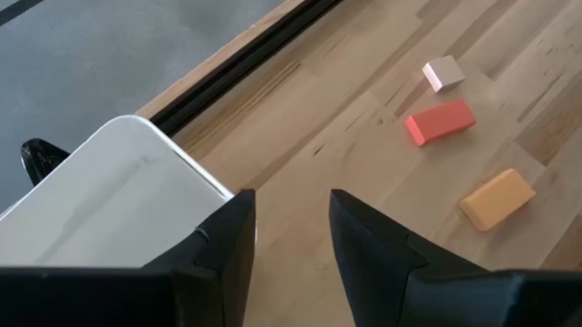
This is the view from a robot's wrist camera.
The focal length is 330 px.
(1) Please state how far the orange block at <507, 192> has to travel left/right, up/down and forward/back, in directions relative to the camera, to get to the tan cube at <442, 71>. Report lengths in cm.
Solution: Left: 3.8cm, then up: 12.0cm, then forward: 4.1cm.
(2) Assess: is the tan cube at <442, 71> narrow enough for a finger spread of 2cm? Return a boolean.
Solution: False
